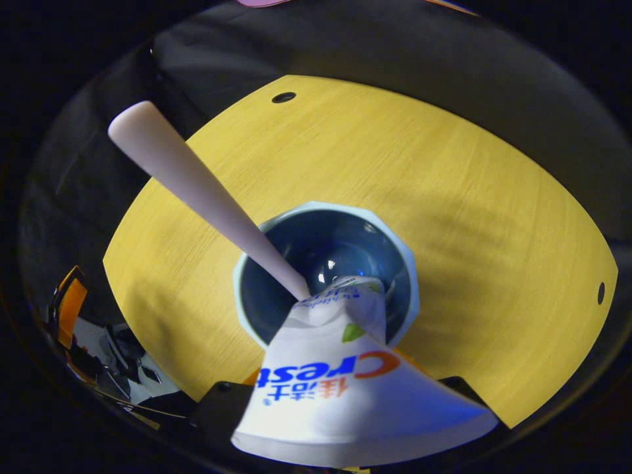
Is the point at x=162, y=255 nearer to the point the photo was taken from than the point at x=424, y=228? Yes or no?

No

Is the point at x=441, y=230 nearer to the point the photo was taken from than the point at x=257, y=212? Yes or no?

Yes

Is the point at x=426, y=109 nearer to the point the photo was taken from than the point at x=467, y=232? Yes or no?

No

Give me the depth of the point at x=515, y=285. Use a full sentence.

The depth at the point at x=515, y=285 is 7.9 inches.

